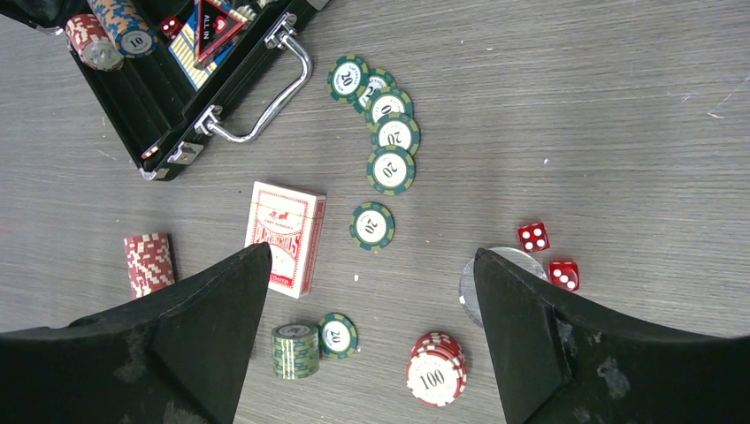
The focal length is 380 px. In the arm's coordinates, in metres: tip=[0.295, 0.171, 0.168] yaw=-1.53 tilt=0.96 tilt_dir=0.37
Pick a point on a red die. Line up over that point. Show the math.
Red die: pixel (563, 268)
Spot straight below the gripper: (457, 236)
Error right in the image ≈ 0.073 m
Error up in the image ≈ -0.019 m
Image right, in the arm's axes = (cos(yaw), sin(yaw)) = (cos(-1.53), sin(-1.53)) = (0.041, -0.999)
Image up, in the arm's axes = (-sin(yaw), cos(yaw)) = (0.999, 0.041)
Move = error right · image right + error up · image up = 0.073 · (0.041, -0.999) + (-0.019) · (0.999, 0.041) = (-0.016, -0.074) m
Goal = tip + move = (0.295, 0.171) + (-0.016, -0.074) = (0.279, 0.097) m
Distance to move = √((-0.016)² + (-0.074)²) = 0.076 m
Lined up to begin with (within 0.02 m)? 0.076 ≥ 0.02, so no
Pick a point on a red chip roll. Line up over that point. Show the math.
Red chip roll: pixel (147, 247)
Spot straight below the gripper: (457, 236)
Error right in the image ≈ -0.305 m
Error up in the image ≈ -0.020 m
Image right, in the arm's axes = (cos(yaw), sin(yaw)) = (cos(-1.53), sin(-1.53)) = (0.041, -0.999)
Image up, in the arm's axes = (-sin(yaw), cos(yaw)) = (0.999, 0.041)
Move = error right · image right + error up · image up = -0.305 · (0.041, -0.999) + (-0.020) · (0.999, 0.041) = (-0.032, 0.304) m
Goal = tip + move = (0.295, 0.171) + (-0.032, 0.304) = (0.263, 0.475) m
Distance to move = √((-0.032)² + 0.304²) = 0.306 m
Lined up to begin with (within 0.02 m)? 0.306 ≥ 0.02, so no
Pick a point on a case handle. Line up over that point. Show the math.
Case handle: pixel (279, 39)
Spot straight below the gripper: (457, 236)
Error right in the image ≈ -0.137 m
Error up in the image ≈ 0.159 m
Image right, in the arm's axes = (cos(yaw), sin(yaw)) = (cos(-1.53), sin(-1.53)) = (0.041, -0.999)
Image up, in the arm's axes = (-sin(yaw), cos(yaw)) = (0.999, 0.041)
Move = error right · image right + error up · image up = -0.137 · (0.041, -0.999) + 0.159 · (0.999, 0.041) = (0.153, 0.143) m
Goal = tip + move = (0.295, 0.171) + (0.153, 0.143) = (0.448, 0.314) m
Distance to move = √(0.153² + 0.143²) = 0.209 m
Lined up to begin with (within 0.02 m)? 0.209 ≥ 0.02, so no
